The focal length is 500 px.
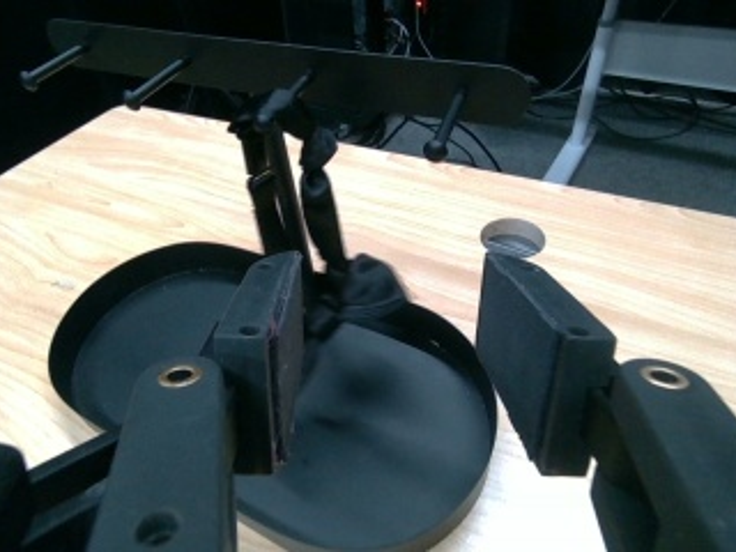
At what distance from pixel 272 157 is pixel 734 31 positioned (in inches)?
60.61

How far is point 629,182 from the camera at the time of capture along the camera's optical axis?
1.497 meters

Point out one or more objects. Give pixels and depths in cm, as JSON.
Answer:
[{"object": "stand", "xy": [279, 187], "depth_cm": 22.0}, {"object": "bar", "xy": [302, 63], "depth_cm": 21.1}]

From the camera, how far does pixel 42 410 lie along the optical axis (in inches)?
12.60

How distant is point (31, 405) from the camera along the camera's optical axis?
323 mm

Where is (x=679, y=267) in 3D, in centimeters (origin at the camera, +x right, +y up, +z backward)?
(22.3, 0.6, -36.4)

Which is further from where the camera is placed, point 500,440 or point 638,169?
point 638,169

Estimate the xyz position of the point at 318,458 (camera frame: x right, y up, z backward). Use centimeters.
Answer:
(-2.8, -10.3, -27.9)

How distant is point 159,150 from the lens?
55.3cm

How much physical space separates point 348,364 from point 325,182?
0.487ft

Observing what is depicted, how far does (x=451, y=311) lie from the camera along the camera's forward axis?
0.352m

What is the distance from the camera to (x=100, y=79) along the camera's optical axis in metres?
1.295

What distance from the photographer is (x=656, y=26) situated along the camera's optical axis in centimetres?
133.3

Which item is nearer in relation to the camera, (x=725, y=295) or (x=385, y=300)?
(x=385, y=300)

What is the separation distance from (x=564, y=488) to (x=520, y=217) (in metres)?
0.225

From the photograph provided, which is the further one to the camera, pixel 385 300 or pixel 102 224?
pixel 102 224

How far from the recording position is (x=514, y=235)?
0.405 m

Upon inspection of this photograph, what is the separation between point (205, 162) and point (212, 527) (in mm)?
525
